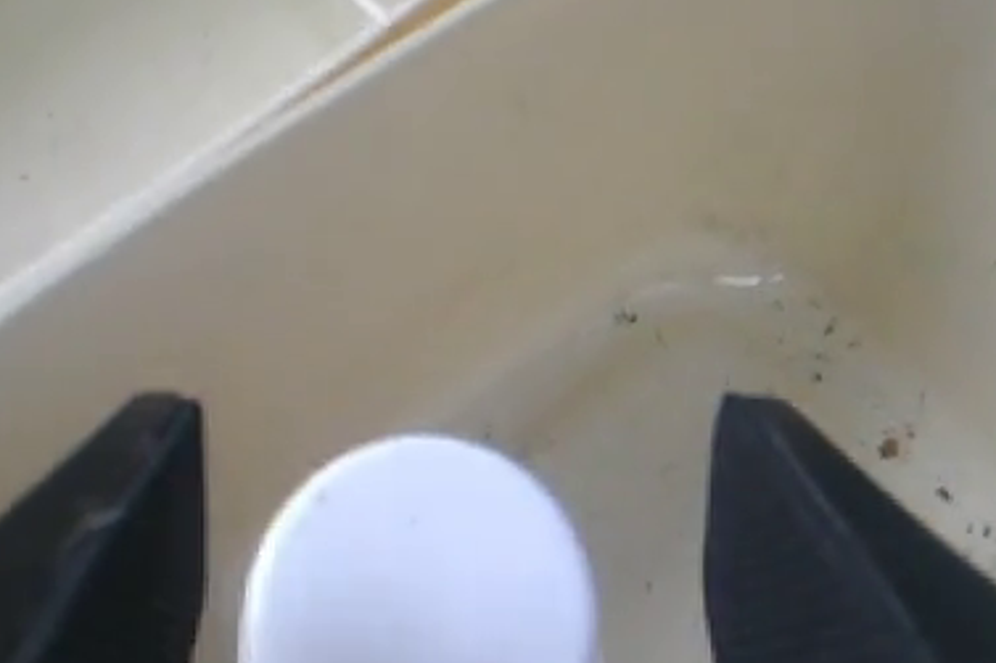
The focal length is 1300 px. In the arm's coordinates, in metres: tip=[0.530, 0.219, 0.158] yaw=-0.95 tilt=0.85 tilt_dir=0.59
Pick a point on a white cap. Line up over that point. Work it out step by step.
White cap: pixel (416, 619)
Spot straight below the gripper: (448, 553)
Gap right in the image ≈ -0.003 m
Gap up in the image ≈ -0.008 m
Image right, in the arm's axes = (cos(yaw), sin(yaw)) = (cos(-0.95), sin(-0.95)) = (0.582, -0.813)
Image up, in the arm's axes = (-sin(yaw), cos(yaw)) = (0.813, 0.582)
Move = gap right × image right + gap up × image up = -0.003 × (0.582, -0.813) + (-0.008) × (0.813, 0.582) = (-0.008, -0.002) m
Target = tip + move = (0.530, 0.219) + (-0.008, -0.002) = (0.522, 0.217) m
Length of the move = √((-0.008)² + (-0.002)²) = 0.008 m
Lined up before the move (within 0.02 m)? 0.008 < 0.02, so yes
